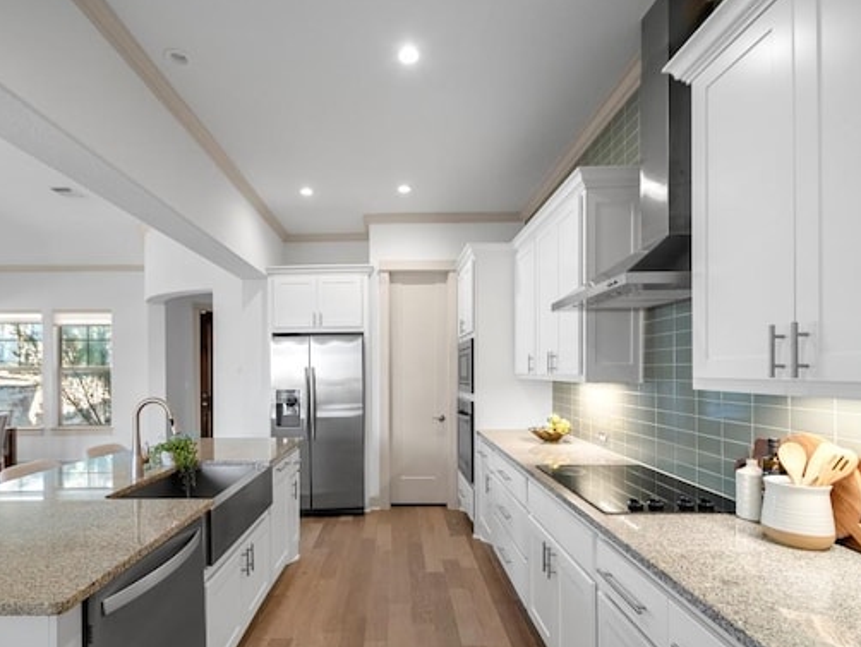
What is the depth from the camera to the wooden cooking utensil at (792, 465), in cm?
141.5
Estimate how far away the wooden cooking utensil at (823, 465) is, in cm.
134.5
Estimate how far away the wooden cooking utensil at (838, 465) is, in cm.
132.1
